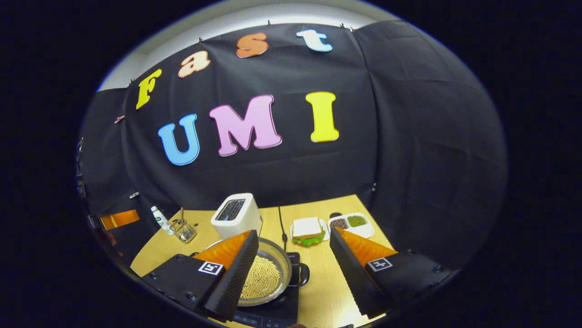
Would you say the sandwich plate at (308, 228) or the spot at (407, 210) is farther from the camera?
Farther: the spot at (407, 210)

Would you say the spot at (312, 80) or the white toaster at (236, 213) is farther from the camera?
Farther: the spot at (312, 80)

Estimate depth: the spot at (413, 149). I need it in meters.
Roughly 0.553m from the viewpoint.

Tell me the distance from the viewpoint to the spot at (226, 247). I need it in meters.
The spot at (226, 247) sits about 0.095m away.

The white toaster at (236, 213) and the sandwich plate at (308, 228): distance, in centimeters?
Best guess: 27.0cm.

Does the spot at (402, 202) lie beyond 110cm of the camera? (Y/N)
N

